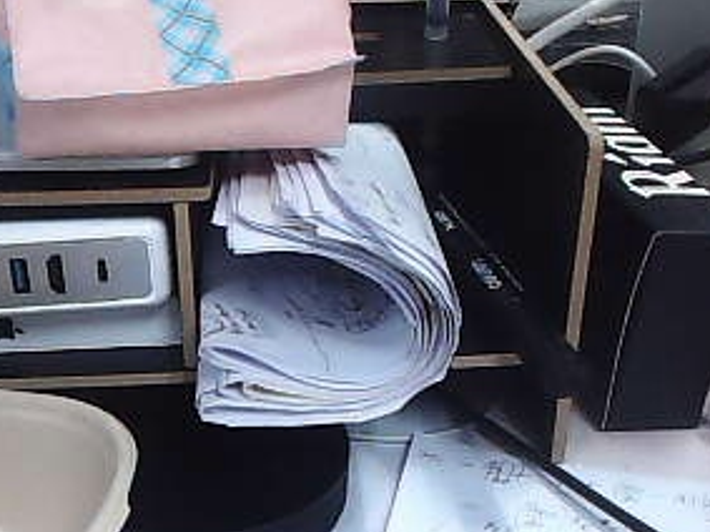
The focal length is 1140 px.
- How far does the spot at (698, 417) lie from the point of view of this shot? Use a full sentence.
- Seen from the camera, the spot at (698, 417) lies at a depth of 16.9 inches.
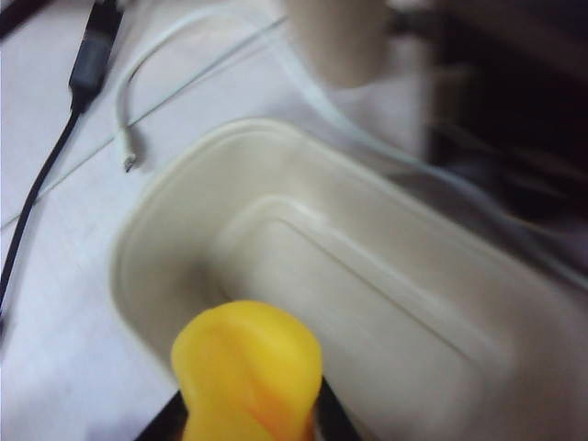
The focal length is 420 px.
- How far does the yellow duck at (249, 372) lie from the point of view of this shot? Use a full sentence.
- Seen from the camera, the yellow duck at (249, 372) lies at a depth of 3.5 inches.
